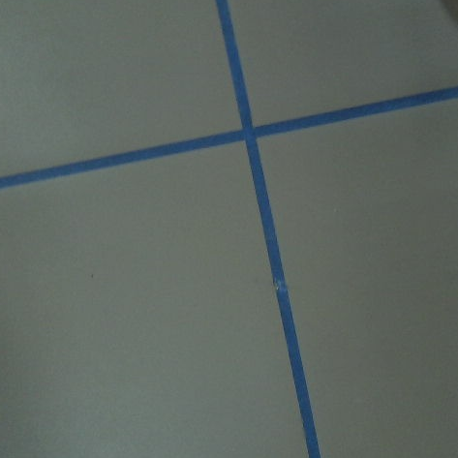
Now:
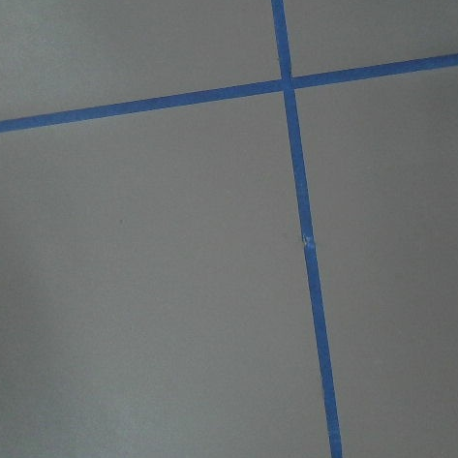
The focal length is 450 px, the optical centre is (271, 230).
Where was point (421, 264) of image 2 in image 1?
[392, 303]
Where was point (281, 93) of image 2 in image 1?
[243, 143]
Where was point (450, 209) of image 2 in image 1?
[416, 247]
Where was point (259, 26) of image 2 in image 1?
[218, 78]
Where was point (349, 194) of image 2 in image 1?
[316, 237]
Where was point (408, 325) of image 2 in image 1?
[383, 364]
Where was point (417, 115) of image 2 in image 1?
[378, 157]
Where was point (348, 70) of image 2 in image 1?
[307, 116]
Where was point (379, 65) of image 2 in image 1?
[337, 110]
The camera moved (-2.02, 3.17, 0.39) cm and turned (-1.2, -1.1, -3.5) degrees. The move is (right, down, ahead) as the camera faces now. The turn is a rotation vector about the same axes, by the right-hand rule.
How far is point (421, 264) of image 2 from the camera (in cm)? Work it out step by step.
Same point in image 1: (392, 303)
Lens distortion: small
With the camera's turn undone = (392, 303) rotated by (1.2, 1.1, 3.5) degrees = (396, 301)
Shift in y = 301 − 264 = 37 px
Pixels from centre = 301 − 230 = 71 px
Depth = (focal length × move down − pixels from centre × move ahead) / shift = (450 × 3.17 − 71 × 0.39) / 37 = (1426.5 − 27.69) / 37 = 1398.81 / 37 = 37.8 cm
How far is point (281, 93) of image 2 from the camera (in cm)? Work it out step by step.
Same point in image 1: (243, 143)
Lens distortion: small
With the camera's turn undone = (243, 143) rotated by (1.2, 1.1, 3.5) degrees = (257, 132)
Shift in y = 132 − 93 = 39 px
Pixels from centre = 132 − 230 = -98 px
Depth = (focal length × move down − pixels from centre × move ahead) / shift = (450 × 3.17 − (-98) × 0.39) / 39 = (1426.5 − (-38.22)) / 39 = 1464.72 / 39 = 37.6 cm
